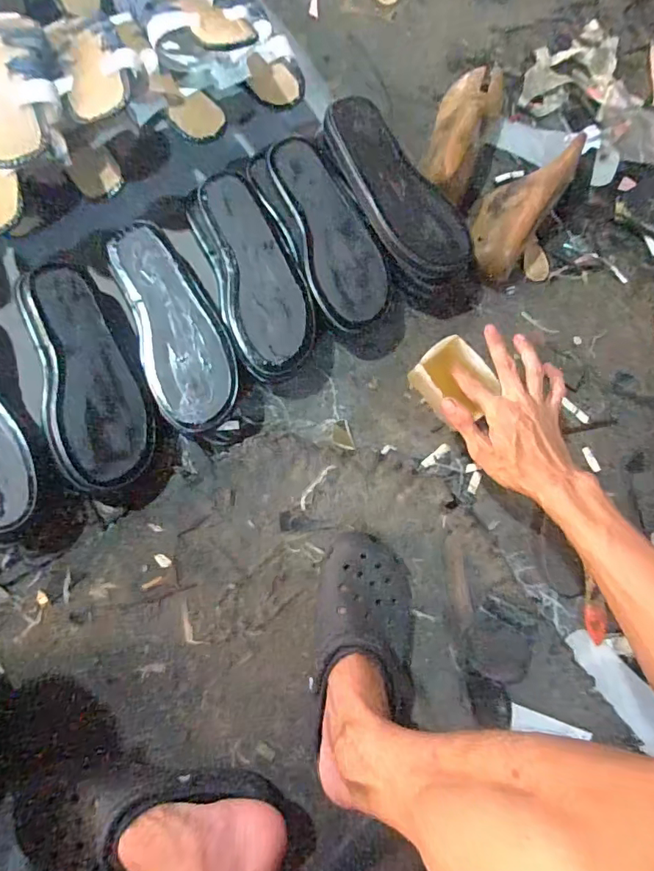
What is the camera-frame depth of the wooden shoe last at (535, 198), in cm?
64.2
